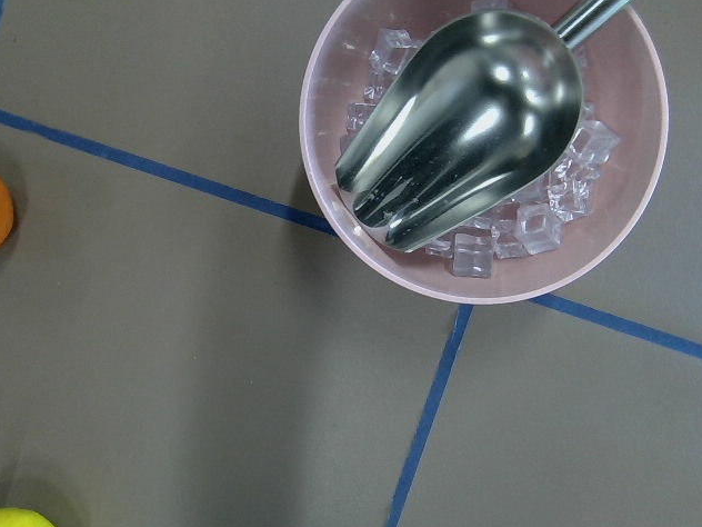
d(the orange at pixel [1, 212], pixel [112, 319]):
10.6cm
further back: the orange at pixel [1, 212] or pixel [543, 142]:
The orange at pixel [1, 212]
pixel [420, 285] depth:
29.2cm
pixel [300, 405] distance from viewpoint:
38.6cm
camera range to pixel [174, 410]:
38.9cm
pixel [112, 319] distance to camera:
38.8cm
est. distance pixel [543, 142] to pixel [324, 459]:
27.0cm
